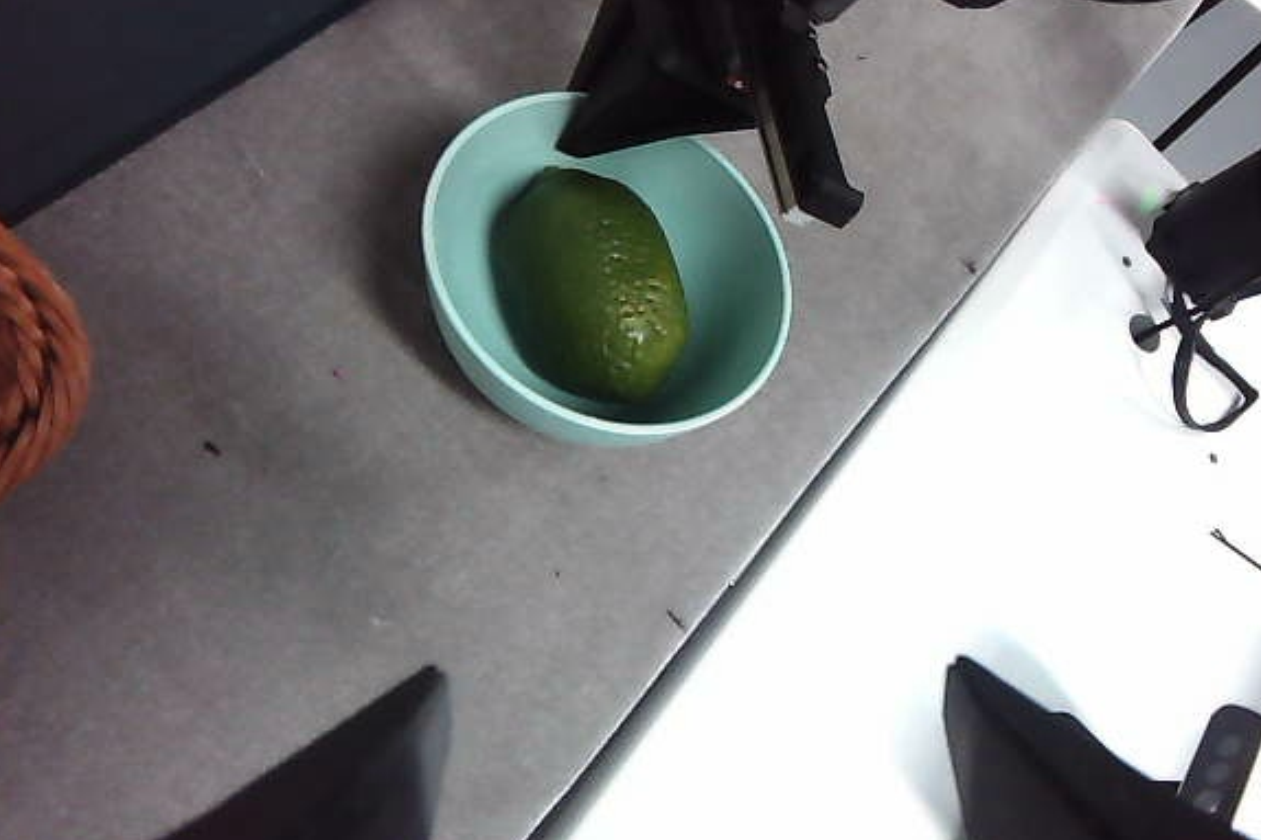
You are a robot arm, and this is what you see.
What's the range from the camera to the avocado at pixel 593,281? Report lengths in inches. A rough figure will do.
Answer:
13
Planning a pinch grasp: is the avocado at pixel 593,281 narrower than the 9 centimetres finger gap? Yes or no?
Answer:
Yes
